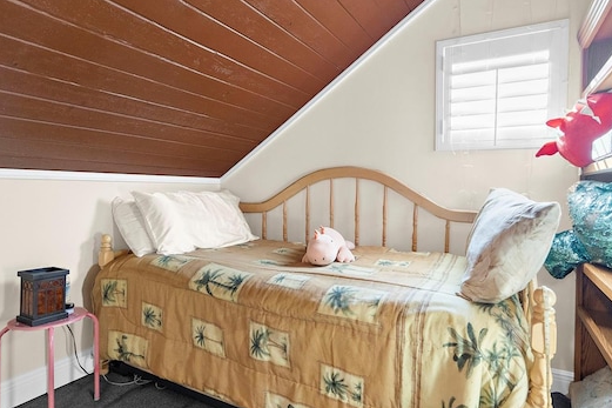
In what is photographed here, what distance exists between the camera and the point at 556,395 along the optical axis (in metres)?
1.77

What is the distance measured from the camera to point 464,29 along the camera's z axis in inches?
77.4

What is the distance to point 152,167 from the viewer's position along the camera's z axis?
222 cm

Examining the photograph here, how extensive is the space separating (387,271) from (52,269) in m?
1.41

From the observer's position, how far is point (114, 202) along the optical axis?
2.04 meters

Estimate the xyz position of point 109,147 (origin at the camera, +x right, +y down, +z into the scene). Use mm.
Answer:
(-954, -276, 1860)

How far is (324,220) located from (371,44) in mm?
1086

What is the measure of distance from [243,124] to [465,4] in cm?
138

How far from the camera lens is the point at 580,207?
4.29 ft

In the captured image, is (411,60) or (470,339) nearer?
(470,339)

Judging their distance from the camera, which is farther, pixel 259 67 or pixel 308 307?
pixel 259 67

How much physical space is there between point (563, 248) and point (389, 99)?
1162 millimetres

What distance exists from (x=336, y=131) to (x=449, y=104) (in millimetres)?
667

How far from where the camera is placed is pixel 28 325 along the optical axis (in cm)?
147

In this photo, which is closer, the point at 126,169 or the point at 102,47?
the point at 102,47

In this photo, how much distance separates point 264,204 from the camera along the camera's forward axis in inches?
101

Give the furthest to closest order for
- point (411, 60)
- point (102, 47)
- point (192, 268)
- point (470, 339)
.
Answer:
point (411, 60)
point (192, 268)
point (102, 47)
point (470, 339)

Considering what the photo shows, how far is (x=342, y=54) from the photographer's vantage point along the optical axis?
2.10 m

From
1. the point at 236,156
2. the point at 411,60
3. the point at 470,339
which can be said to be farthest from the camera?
the point at 236,156

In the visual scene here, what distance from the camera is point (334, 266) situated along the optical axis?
1.69 meters

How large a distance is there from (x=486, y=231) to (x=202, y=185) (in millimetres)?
1912

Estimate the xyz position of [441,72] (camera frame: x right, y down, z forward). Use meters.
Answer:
(0.73, -0.71, 2.02)

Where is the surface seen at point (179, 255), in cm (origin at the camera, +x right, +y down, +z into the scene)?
(-62, 25, 186)
